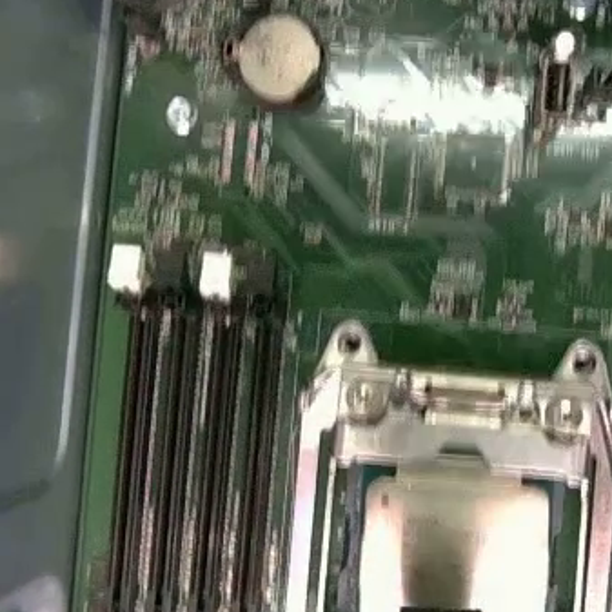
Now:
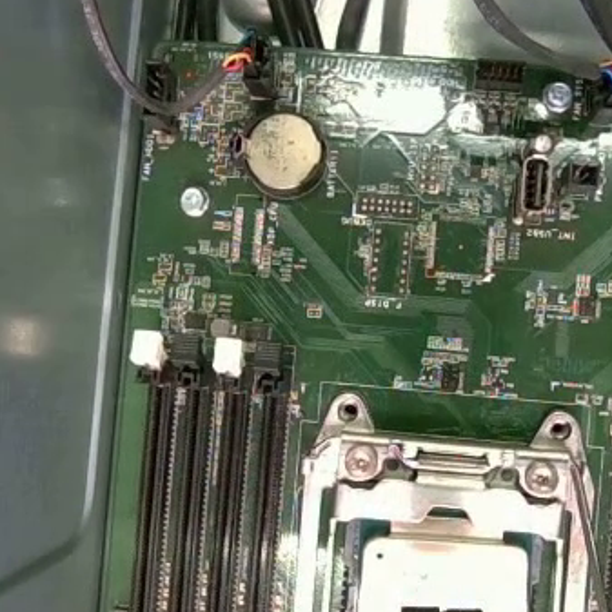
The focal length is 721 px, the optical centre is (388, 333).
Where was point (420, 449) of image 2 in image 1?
[429, 384]
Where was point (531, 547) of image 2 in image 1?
[552, 491]
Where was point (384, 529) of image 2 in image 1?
[389, 472]
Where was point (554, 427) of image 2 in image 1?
[577, 360]
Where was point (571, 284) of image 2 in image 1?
[594, 202]
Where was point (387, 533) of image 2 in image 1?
[393, 476]
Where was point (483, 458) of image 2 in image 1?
[499, 394]
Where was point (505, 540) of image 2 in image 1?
[524, 483]
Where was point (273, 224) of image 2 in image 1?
[267, 139]
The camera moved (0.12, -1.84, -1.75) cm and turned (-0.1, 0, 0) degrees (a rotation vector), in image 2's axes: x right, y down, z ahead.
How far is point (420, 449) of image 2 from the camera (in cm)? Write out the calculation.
In image 1: (429, 384)
Lens distortion: small
Corrected for the turn = (429, 384) rotated by (0.1, 0, 0) degrees = (429, 383)
Parallax in y = 383 - 449 = -66 px
Pixels from centre = 383 - 333 = 50 px
Depth = (focal length · move down - pixels from centre · move ahead) / parallax = (721 · (-1.84) - 50 · (-1.75)) / (-66) = (-1326.64 - (-87.5)) / (-66) = -1239.14 / (-66) = 18.8 cm
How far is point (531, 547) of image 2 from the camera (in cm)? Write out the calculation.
In image 1: (552, 491)
Lens distortion: small
Corrected for the turn = (552, 491) rotated by (0.1, 0, 0) degrees = (552, 490)
Parallax in y = 490 - 547 = -57 px
Pixels from centre = 490 - 333 = 157 px
Depth = (focal length · move down - pixels from centre · move ahead) / parallax = (721 · (-1.84) - 157 · (-1.75)) / (-57) = (-1326.64 - (-274.75)) / (-57) = -1051.89 / (-57) = 18.5 cm
